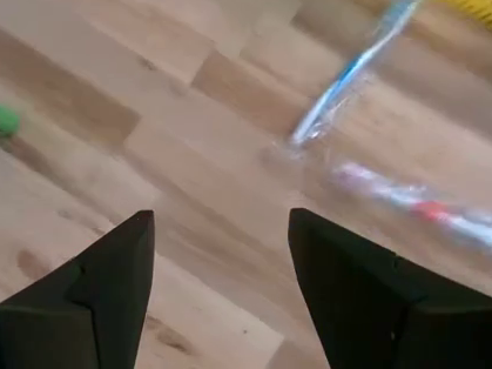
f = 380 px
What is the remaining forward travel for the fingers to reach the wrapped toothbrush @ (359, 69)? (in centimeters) about 23.3 cm
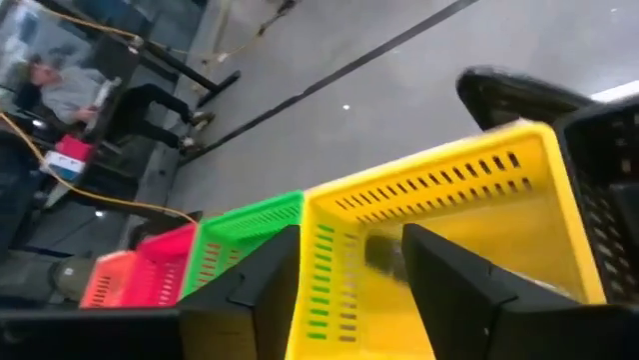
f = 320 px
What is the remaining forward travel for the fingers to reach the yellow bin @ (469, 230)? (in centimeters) about 7.6 cm
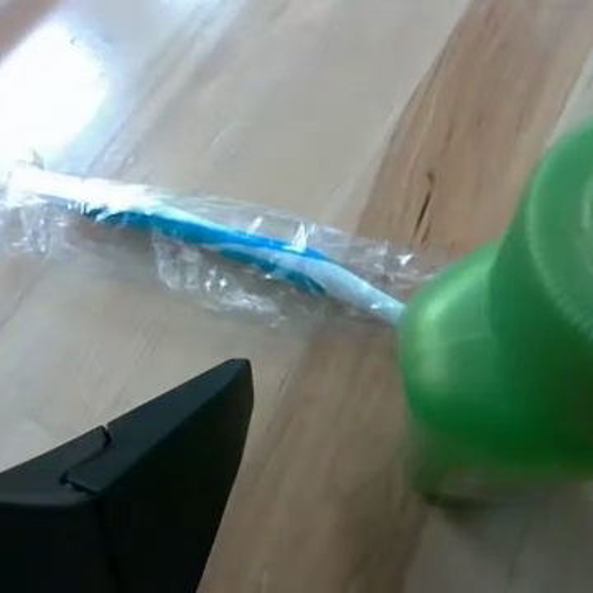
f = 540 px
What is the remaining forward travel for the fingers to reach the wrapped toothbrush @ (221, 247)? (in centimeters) about 4.0 cm
